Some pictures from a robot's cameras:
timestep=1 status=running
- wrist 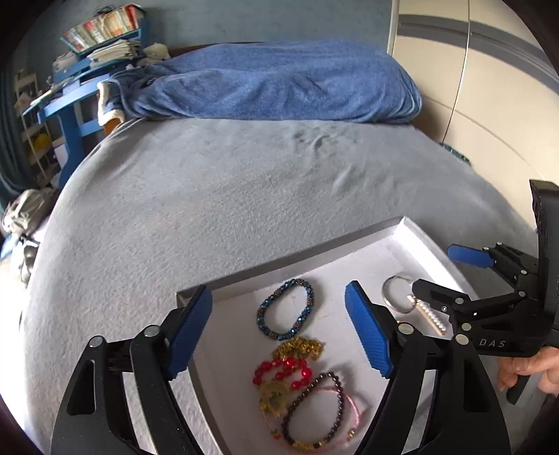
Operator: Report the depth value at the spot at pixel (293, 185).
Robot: The spot at pixel (293, 185) has a depth from the camera of 14.3 inches.
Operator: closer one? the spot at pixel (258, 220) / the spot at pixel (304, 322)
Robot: The nearer to the camera, of the spot at pixel (258, 220) and the spot at pixel (304, 322), is the spot at pixel (304, 322).
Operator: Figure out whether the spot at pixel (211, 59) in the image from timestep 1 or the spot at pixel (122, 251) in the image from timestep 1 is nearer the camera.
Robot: In the comparison between the spot at pixel (122, 251) in the image from timestep 1 and the spot at pixel (211, 59) in the image from timestep 1, the closer to the camera is the spot at pixel (122, 251) in the image from timestep 1.
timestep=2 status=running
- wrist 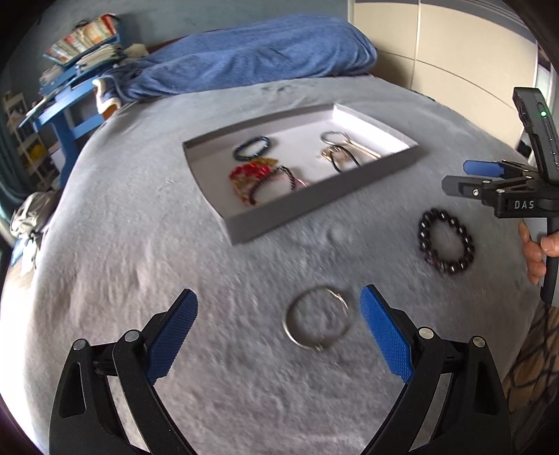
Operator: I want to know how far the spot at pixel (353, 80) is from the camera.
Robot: From the lens, the spot at pixel (353, 80) is about 30.3 inches away.
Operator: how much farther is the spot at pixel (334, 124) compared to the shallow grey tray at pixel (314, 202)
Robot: With the shallow grey tray at pixel (314, 202) set to zero depth, the spot at pixel (334, 124) sits at 6.0 inches.
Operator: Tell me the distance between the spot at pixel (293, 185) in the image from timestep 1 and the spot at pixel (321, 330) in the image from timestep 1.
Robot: The spot at pixel (293, 185) in the image from timestep 1 and the spot at pixel (321, 330) in the image from timestep 1 are 9.8 inches apart.
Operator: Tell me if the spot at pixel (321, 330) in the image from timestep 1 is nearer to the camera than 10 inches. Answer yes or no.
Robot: yes
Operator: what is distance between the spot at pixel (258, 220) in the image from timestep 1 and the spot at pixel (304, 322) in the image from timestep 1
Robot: The distance of the spot at pixel (258, 220) in the image from timestep 1 from the spot at pixel (304, 322) in the image from timestep 1 is about 6.1 inches.
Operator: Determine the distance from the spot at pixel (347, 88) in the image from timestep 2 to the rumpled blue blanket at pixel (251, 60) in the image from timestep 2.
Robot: Measured point to point, the spot at pixel (347, 88) in the image from timestep 2 and the rumpled blue blanket at pixel (251, 60) in the image from timestep 2 are 17.8 inches apart.
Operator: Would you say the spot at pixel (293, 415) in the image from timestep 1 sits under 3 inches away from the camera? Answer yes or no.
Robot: no
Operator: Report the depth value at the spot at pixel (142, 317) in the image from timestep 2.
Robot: The distance from the camera to the spot at pixel (142, 317) in the image from timestep 2 is 5.6 inches.
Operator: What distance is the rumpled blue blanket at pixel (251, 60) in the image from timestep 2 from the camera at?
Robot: The rumpled blue blanket at pixel (251, 60) in the image from timestep 2 has a depth from the camera of 28.4 inches.
